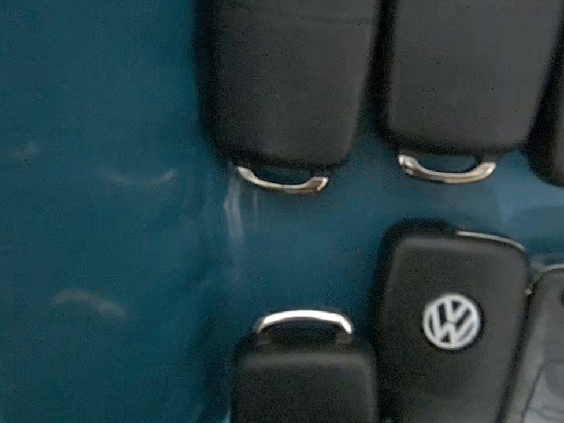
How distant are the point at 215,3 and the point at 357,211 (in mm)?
53

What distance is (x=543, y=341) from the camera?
0.09m

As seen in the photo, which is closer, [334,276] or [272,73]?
[272,73]

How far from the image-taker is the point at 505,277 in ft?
0.27

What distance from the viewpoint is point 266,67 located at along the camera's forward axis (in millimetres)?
80

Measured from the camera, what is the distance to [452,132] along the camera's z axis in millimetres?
82

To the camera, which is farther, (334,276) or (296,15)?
(334,276)

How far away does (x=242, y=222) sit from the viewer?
0.330ft

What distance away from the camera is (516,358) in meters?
0.09

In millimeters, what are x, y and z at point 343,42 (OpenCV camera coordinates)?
(12, -31, 77)

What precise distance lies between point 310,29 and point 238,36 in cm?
1.4

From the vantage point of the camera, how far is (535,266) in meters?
0.09

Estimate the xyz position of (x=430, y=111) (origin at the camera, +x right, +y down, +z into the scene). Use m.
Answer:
(0.031, -0.019, 0.082)

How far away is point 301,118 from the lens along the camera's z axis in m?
0.08

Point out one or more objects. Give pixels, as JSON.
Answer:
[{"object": "black car key", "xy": [304, 393]}, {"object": "blue storage box", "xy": [71, 200]}]

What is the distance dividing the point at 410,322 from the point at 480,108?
1.81 inches
